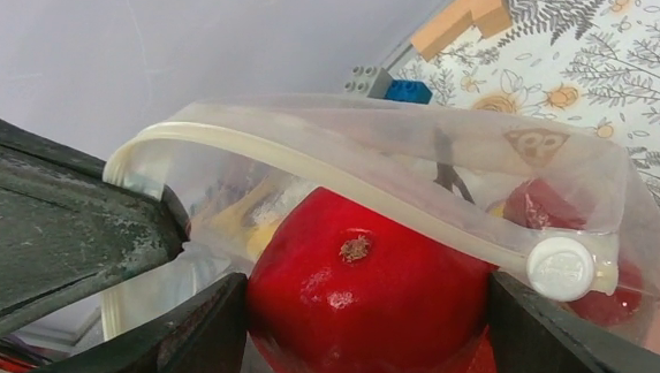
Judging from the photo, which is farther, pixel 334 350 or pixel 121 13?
pixel 121 13

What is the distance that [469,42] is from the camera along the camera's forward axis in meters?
0.431

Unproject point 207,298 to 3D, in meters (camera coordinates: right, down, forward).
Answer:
(-0.029, 0.027, 0.119)

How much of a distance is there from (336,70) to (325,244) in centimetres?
45.5

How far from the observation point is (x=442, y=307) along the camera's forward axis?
0.119 m

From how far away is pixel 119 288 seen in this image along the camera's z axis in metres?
0.116

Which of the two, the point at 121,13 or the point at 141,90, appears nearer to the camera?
the point at 121,13

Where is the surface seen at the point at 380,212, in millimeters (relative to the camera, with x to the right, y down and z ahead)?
(12, 6, 113)

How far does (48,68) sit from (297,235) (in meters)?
0.412

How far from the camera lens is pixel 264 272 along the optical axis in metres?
0.129

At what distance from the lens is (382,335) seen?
115 millimetres

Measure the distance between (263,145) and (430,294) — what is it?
5.3 centimetres

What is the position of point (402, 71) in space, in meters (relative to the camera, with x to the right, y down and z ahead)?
(0.069, -0.106, 0.470)

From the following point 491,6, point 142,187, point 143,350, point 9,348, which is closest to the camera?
point 143,350

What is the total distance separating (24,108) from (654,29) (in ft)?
1.663

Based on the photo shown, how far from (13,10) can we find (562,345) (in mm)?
469

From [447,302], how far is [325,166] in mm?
46

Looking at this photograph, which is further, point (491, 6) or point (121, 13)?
point (121, 13)

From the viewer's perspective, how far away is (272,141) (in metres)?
0.106

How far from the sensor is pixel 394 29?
544mm

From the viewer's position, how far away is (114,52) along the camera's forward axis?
463 millimetres

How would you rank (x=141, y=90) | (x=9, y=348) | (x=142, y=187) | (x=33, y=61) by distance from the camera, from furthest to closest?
1. (x=9, y=348)
2. (x=141, y=90)
3. (x=33, y=61)
4. (x=142, y=187)

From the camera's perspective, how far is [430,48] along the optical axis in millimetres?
445
